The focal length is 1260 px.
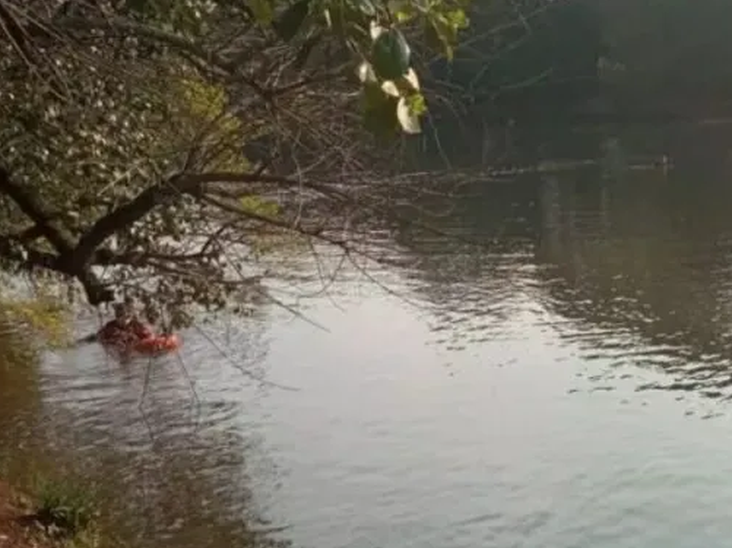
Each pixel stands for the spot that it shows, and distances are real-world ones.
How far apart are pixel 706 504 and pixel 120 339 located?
12154 mm

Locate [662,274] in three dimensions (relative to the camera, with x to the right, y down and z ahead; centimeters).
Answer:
(669, 0, 2823)

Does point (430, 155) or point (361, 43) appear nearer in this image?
point (361, 43)

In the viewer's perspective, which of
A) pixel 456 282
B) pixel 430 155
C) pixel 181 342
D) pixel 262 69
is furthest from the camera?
pixel 430 155

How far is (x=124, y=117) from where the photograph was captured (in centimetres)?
979

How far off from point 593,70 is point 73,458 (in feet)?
189

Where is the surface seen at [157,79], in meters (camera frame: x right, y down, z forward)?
(-1.52, -1.41, 9.16)

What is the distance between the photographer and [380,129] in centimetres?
318

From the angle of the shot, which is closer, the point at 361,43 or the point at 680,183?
the point at 361,43

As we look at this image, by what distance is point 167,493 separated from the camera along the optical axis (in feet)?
48.4

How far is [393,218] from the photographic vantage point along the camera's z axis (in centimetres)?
1024

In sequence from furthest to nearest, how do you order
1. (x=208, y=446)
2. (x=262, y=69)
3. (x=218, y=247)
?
(x=208, y=446) → (x=218, y=247) → (x=262, y=69)

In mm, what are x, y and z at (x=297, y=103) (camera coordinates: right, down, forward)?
(-473, -1179, 8682)

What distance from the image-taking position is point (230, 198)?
10.2m

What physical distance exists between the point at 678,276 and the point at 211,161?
19732 mm

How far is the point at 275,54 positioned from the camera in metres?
9.23

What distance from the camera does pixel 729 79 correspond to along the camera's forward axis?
224ft

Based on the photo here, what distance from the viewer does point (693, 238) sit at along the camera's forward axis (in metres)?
32.4

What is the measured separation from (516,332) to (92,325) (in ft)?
27.2

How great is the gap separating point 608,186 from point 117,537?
3365 centimetres

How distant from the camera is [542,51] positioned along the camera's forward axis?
210 feet

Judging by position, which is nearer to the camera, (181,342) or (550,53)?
(181,342)

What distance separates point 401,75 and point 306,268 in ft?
77.0
